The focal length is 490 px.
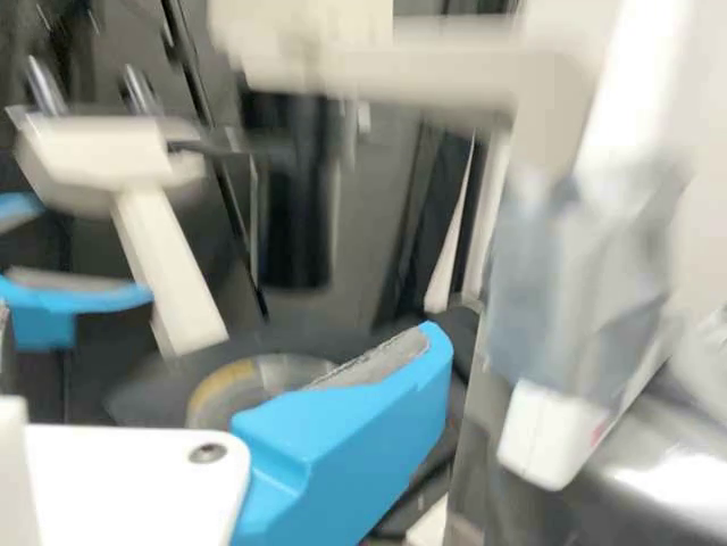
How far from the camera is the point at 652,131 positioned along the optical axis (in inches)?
5.40

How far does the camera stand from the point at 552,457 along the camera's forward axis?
14.7 cm

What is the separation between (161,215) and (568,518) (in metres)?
0.359

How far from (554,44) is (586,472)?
13.6cm

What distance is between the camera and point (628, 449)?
168 mm

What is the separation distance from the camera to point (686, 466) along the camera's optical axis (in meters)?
0.160

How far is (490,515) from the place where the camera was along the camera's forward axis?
0.637 feet

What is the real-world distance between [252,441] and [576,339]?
4.22 inches

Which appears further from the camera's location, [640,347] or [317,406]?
[640,347]

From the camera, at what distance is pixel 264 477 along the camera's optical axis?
0.229 feet

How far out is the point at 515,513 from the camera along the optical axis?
0.183 meters

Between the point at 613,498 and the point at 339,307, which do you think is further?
the point at 339,307

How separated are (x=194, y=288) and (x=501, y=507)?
29.2 cm

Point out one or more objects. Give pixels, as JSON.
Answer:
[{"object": "microscope", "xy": [299, 189]}]

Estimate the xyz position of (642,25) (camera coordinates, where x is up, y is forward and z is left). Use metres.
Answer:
(0.067, 0.135, -0.074)

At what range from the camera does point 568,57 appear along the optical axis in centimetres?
15.1

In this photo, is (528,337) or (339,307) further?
(339,307)

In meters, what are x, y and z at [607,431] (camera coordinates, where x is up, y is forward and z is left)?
(-0.054, 0.171, -0.082)
